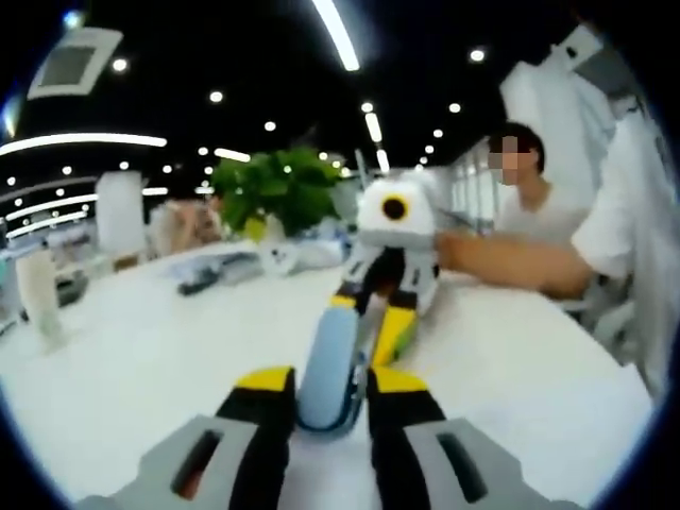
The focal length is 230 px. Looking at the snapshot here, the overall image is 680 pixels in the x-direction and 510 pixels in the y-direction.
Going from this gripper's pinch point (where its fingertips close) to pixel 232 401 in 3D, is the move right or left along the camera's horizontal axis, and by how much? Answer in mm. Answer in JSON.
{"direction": "left", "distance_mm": 38}

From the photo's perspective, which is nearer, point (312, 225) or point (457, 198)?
point (312, 225)

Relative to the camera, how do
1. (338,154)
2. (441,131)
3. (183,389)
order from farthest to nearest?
(338,154) → (441,131) → (183,389)

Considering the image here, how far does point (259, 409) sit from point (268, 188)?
387 mm

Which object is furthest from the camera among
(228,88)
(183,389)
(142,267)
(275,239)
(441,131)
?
(441,131)

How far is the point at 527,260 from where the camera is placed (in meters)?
0.23

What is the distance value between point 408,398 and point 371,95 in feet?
13.27

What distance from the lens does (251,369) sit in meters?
0.15

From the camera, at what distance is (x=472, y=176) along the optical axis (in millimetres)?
4632

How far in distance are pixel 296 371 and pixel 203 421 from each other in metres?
0.10

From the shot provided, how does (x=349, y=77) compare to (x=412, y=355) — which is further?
(x=349, y=77)

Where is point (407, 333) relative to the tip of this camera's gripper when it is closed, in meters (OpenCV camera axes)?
(0.053, -0.001, 0.029)

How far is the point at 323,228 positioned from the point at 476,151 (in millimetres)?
5768

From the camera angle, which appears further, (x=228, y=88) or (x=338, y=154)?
(x=338, y=154)

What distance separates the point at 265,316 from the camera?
9.71 inches

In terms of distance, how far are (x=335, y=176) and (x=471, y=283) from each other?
371 mm

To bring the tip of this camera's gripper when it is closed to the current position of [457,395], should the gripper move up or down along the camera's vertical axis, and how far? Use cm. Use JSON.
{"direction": "down", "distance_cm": 3.0}

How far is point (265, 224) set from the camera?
45.2 centimetres

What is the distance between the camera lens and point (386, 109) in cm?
340.1

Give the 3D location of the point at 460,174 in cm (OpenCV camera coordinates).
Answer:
(321.2, -232.7, 495.9)

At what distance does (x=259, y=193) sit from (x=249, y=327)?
0.908 ft

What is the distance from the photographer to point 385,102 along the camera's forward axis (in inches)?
123.64

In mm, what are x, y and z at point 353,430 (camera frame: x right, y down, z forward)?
(8, 88, 96)

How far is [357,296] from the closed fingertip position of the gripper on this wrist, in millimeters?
64

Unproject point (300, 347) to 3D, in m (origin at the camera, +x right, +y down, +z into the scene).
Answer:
(-0.032, 0.071, 0.182)

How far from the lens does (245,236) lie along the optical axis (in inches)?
19.01

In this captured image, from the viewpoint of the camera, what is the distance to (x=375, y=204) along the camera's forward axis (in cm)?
19.3
